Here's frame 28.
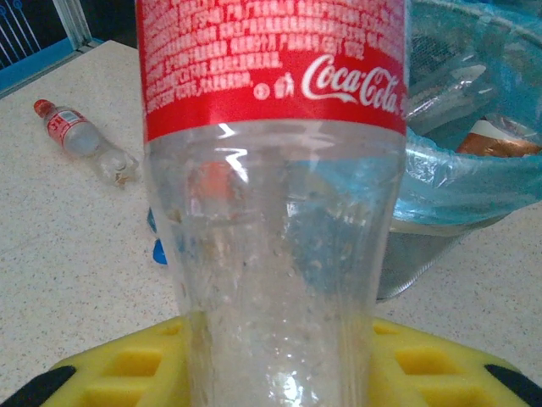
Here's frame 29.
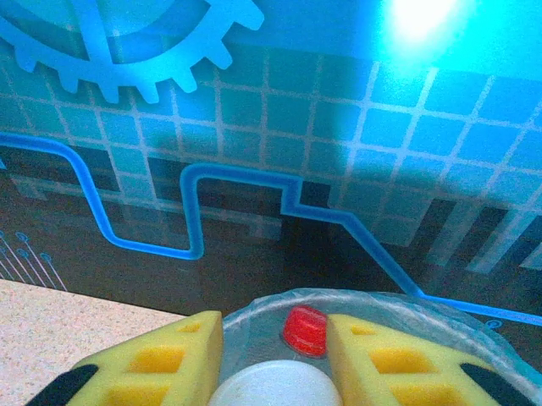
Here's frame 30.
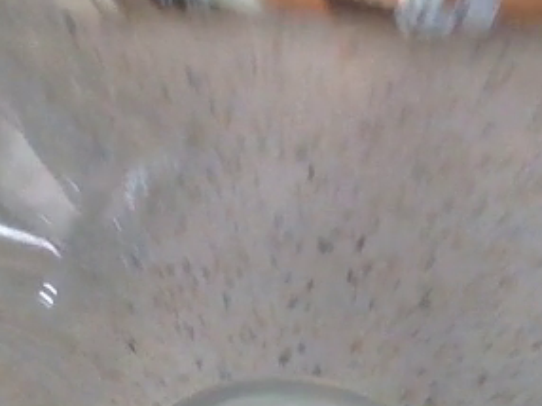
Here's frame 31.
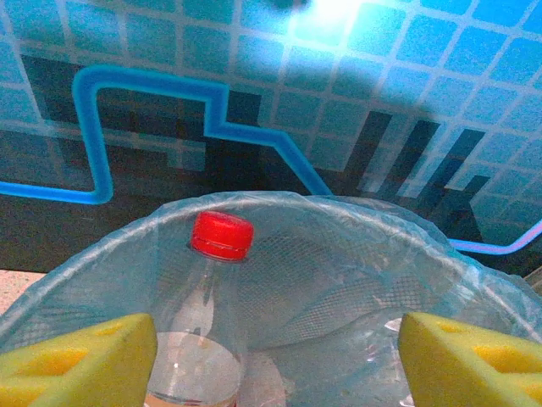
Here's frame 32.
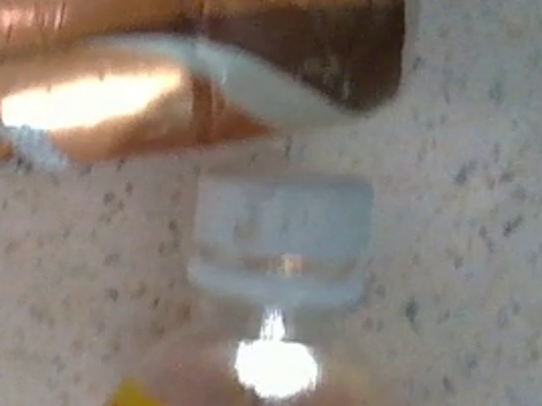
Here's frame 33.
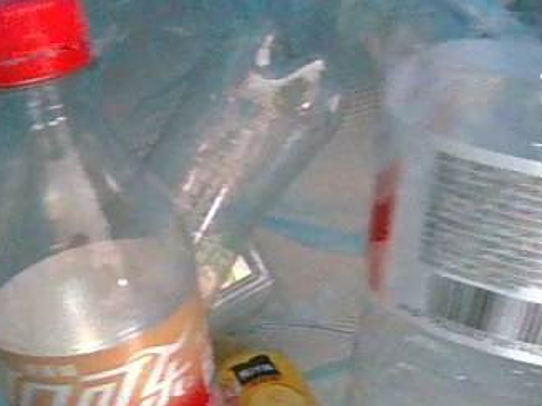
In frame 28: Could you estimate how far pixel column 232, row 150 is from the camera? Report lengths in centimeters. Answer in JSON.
{"result_cm": 6.0}
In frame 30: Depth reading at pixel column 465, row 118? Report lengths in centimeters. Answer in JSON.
{"result_cm": 19.8}
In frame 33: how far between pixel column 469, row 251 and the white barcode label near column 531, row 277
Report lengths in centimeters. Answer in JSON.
{"result_cm": 1.2}
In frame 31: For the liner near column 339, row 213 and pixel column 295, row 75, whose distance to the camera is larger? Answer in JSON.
{"result": "pixel column 295, row 75"}
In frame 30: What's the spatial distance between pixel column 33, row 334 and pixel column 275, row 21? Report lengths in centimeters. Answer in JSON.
{"result_cm": 11.7}
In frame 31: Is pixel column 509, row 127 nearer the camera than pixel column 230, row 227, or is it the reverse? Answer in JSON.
{"result": "pixel column 230, row 227"}
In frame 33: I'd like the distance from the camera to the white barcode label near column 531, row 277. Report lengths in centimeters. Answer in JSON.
{"result_cm": 12.5}
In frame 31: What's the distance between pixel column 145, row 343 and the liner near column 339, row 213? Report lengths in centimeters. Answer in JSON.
{"result_cm": 13.5}
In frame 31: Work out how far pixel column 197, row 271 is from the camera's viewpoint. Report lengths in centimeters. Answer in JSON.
{"result_cm": 16.3}
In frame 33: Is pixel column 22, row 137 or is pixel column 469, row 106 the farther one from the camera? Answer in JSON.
{"result": "pixel column 22, row 137"}
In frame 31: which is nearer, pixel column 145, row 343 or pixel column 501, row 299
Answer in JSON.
{"result": "pixel column 145, row 343"}
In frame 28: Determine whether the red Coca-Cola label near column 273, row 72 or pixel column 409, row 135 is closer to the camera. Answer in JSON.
{"result": "red Coca-Cola label near column 273, row 72"}
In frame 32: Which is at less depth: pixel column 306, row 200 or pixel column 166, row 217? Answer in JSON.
{"result": "pixel column 306, row 200"}
